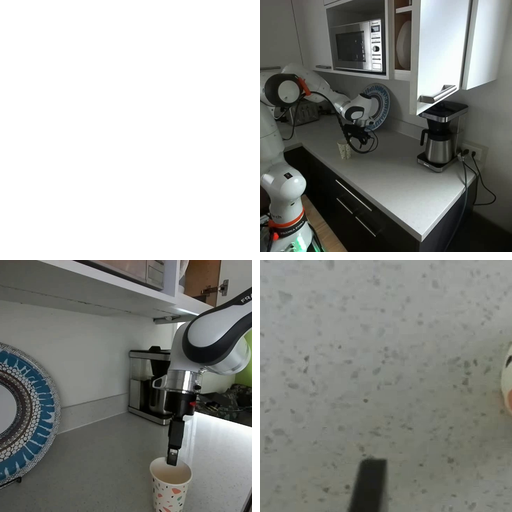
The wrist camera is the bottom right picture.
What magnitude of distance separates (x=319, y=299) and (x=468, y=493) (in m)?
0.116

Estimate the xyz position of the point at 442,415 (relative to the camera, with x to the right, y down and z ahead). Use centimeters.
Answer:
(2.5, 1.3, 24.7)

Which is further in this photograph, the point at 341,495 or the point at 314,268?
the point at 341,495

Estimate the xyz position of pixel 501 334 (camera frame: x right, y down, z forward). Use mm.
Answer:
(49, -22, 241)

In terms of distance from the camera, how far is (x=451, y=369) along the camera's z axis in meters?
0.240

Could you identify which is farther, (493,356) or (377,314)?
(493,356)

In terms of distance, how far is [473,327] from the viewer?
0.775 feet

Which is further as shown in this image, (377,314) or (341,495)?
(341,495)

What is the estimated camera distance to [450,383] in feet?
0.797

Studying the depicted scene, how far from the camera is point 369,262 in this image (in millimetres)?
216

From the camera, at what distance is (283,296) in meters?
0.211

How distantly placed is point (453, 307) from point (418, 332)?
0.057 feet

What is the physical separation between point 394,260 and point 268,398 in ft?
0.234

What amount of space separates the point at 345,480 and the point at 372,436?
2.3cm

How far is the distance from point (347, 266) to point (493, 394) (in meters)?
0.086

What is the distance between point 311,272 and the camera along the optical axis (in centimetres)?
21.1

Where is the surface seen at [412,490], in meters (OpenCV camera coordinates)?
(0.012, 0.048, 0.257)

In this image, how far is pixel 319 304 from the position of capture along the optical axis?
21.6 cm

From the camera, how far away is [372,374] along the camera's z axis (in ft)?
0.760

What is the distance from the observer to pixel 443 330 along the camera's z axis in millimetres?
233

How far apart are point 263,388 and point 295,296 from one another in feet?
0.123
